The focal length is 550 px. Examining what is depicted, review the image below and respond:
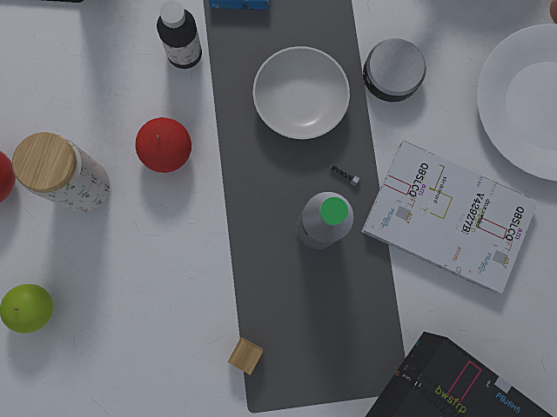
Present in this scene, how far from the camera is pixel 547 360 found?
2.465ft

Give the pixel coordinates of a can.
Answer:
[394,69]

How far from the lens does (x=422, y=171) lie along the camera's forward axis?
76.1cm

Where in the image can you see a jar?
(60, 172)

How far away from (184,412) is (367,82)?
1.695 feet

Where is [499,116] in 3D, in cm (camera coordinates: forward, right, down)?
(79.1, 31.7, -13.2)

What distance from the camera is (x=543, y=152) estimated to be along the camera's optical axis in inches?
31.05

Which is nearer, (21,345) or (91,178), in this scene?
(91,178)

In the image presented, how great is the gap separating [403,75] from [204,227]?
349mm

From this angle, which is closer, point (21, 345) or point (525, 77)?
point (21, 345)

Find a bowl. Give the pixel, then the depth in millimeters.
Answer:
(301, 92), 790 millimeters

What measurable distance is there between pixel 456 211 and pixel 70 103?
1.840 feet

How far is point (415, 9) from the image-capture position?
0.821 meters

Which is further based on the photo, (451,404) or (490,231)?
(490,231)

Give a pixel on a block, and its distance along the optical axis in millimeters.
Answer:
(245,355), 705 millimeters

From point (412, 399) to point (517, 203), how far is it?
310mm

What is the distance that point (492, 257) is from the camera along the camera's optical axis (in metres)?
0.747

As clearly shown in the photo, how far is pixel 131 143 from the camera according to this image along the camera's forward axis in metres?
0.775

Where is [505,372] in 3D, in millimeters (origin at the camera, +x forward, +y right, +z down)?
(747, 308, 223)

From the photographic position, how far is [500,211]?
0.757 meters

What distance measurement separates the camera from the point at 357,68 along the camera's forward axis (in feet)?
2.636
